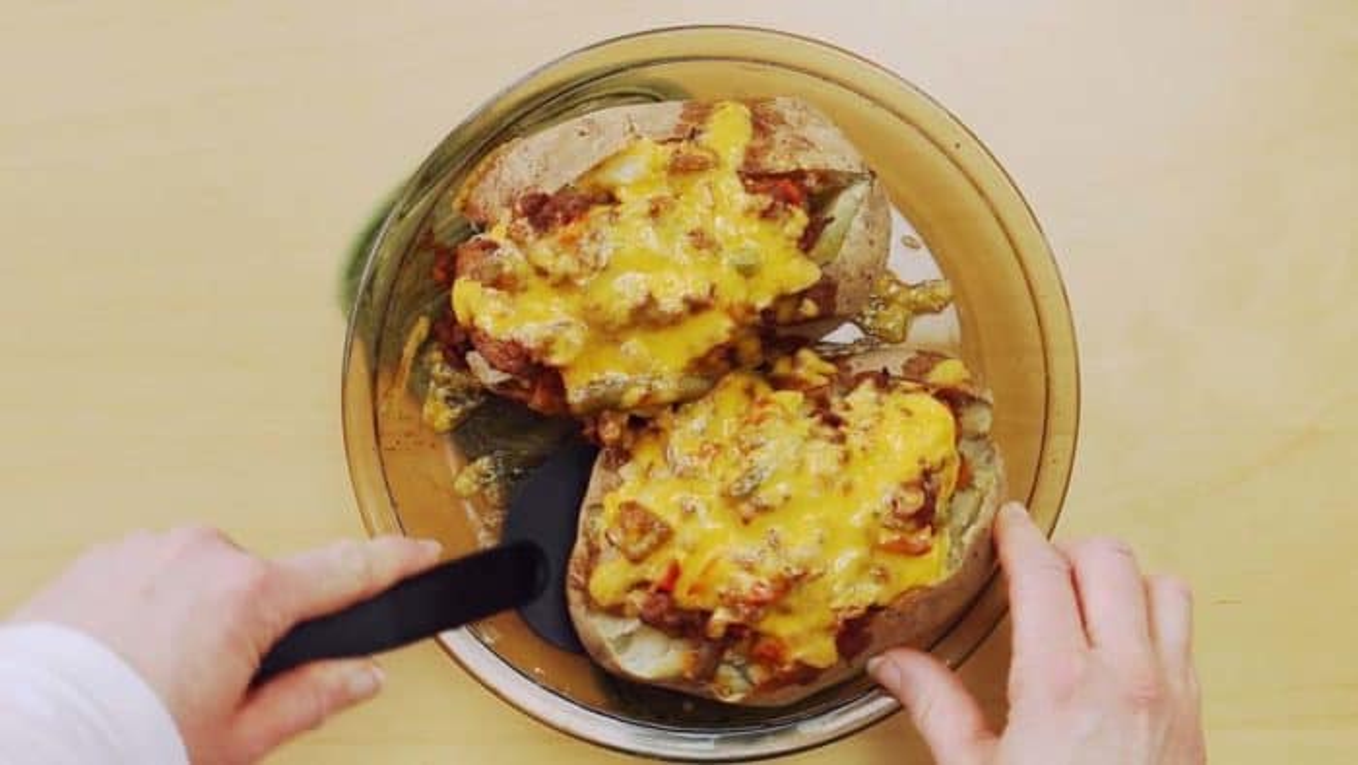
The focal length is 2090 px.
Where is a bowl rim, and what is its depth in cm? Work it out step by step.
Pixel: (691, 740)
Opposite edges: (575, 734), (889, 70)
Size in the image = sqrt((889 - 575)**2 + (734 - 70)**2) = 735 px
Physical size ~ 24.4 cm
Depth = focal length * physical size / size in the image = 2090 * 24.4 / 735 = 69.4 cm
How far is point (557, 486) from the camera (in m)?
0.71
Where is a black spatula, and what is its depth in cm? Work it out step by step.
Pixel: (468, 581)
Opposite edges: (258, 682), (577, 519)
Size in the image = sqrt((577 - 258)**2 + (682 - 519)**2) = 358 px
Physical size ~ 10.9 cm
Depth = focal length * physical size / size in the image = 2090 * 10.9 / 358 = 63.6 cm
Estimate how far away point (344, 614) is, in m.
0.59
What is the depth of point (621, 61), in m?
0.71
